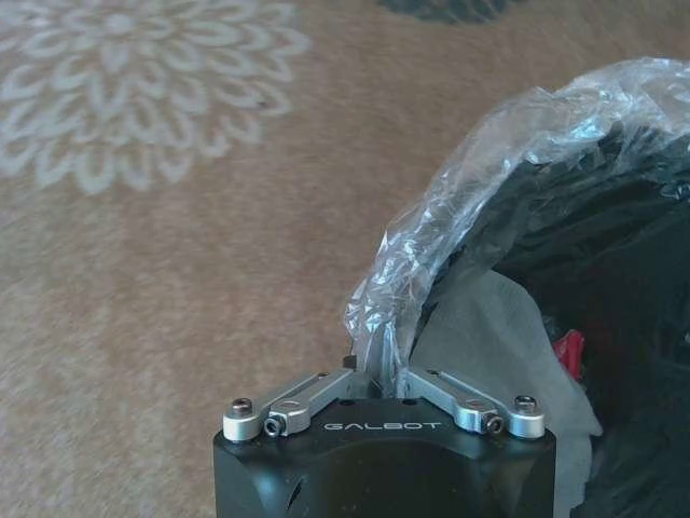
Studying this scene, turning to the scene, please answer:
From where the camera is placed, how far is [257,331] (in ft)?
1.50

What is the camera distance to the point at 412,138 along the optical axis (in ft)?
1.79

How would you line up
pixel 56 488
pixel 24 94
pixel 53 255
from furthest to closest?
pixel 24 94 → pixel 53 255 → pixel 56 488

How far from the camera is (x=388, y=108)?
0.55 meters

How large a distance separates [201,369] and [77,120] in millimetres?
318

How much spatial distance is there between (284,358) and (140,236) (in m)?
0.20

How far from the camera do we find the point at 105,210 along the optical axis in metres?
0.46

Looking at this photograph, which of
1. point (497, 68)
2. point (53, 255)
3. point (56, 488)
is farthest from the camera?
point (497, 68)

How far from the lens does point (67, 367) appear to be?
1.373 ft

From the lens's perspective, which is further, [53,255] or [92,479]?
[53,255]

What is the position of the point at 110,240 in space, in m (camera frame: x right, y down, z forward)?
(-0.254, -0.027, 0.455)

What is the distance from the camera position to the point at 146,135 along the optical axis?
489 millimetres

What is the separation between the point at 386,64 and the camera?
1.862ft

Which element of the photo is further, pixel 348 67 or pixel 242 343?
pixel 348 67

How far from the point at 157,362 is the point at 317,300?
0.18 m

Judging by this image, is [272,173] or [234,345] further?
[272,173]

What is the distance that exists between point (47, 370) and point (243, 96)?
1.211ft

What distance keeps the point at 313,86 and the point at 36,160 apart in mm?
329

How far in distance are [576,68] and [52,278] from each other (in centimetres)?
73.5

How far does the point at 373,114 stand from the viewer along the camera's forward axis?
0.55m

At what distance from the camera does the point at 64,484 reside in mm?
395

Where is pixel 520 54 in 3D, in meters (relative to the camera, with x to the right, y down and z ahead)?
(0.251, -0.305, 0.610)

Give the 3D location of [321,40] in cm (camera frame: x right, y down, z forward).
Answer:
(-3.3, -29.8, 56.0)
